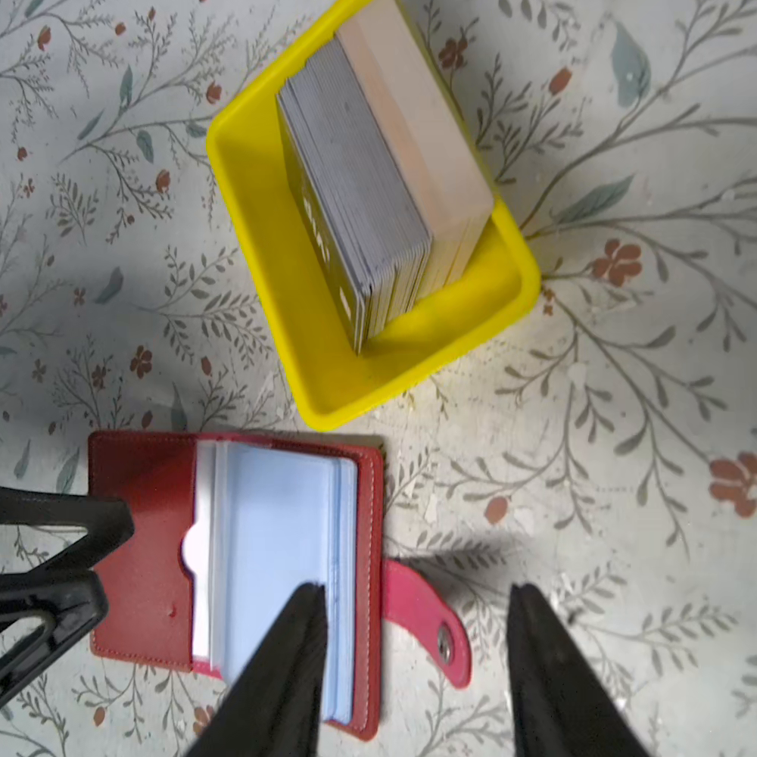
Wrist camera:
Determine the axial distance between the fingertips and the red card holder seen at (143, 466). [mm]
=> 131 mm.
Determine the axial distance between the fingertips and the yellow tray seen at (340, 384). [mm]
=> 104 mm.
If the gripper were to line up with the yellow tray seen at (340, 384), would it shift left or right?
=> Left.
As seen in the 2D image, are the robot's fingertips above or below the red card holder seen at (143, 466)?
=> Below.
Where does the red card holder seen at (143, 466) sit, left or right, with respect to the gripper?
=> Left.
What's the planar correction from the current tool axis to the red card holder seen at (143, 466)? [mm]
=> Left by 138 mm; down by 82 mm.
